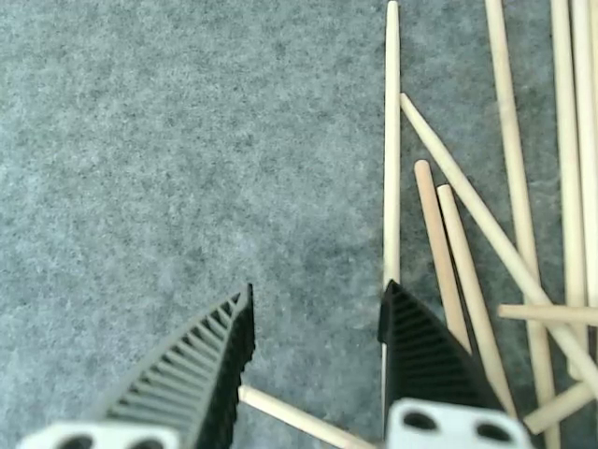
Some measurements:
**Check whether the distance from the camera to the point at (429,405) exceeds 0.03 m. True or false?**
true

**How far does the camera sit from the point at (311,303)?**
roughly 0.161 m

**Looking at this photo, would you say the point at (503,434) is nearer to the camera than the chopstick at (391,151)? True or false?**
true

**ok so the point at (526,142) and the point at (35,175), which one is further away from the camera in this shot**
the point at (35,175)

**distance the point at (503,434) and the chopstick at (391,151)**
roughly 0.106 m

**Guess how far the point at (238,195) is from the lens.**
roughly 0.168 m

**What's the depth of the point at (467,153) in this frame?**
roughly 0.159 m

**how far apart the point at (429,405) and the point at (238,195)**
roughly 0.110 m

